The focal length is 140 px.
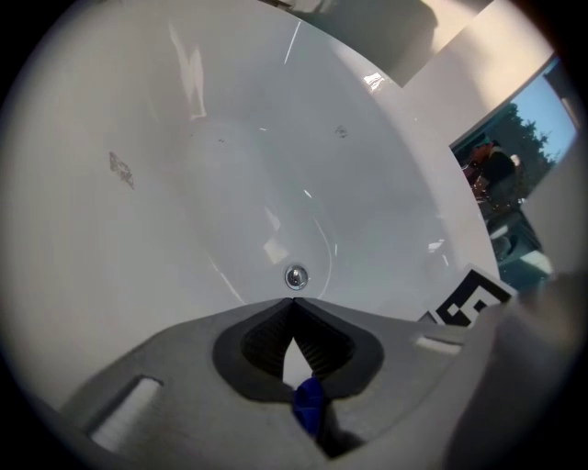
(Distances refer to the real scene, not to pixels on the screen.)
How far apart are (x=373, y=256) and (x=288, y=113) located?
1.855 feet

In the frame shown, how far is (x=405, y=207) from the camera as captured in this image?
0.299 metres

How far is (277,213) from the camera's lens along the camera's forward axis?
41.7 centimetres

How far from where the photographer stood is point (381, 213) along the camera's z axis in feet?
1.132

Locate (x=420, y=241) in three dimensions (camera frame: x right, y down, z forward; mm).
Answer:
(322, 25, 281)

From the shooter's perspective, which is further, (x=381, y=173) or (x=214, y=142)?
(x=214, y=142)

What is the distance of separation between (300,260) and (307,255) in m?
0.025

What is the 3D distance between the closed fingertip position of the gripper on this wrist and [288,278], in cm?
27.5

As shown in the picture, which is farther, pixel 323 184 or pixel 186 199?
pixel 323 184

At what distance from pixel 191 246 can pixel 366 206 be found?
48.5 centimetres

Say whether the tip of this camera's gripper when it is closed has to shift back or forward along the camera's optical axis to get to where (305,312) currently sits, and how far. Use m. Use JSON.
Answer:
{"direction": "back", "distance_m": 0.022}

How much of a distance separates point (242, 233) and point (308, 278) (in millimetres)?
228

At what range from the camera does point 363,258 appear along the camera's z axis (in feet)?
1.245

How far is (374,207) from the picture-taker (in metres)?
0.356

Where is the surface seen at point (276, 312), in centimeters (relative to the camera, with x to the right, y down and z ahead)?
(-1.1, 5.1, 8.1)

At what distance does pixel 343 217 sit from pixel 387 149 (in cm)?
23.0

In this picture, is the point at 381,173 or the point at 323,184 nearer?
the point at 381,173

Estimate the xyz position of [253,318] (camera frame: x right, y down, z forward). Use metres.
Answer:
(-0.023, 0.048, 0.068)

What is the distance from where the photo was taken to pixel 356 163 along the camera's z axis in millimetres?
359

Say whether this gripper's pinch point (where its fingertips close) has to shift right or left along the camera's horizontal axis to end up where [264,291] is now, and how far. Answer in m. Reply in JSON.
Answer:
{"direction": "left", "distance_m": 0.085}

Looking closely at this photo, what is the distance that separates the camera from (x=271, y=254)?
37.8cm

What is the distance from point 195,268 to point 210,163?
12.77 inches

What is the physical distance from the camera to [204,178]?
0.362 m

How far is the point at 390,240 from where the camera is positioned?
337mm

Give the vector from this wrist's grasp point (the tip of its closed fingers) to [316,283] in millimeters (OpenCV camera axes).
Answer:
(59, 98, 283)
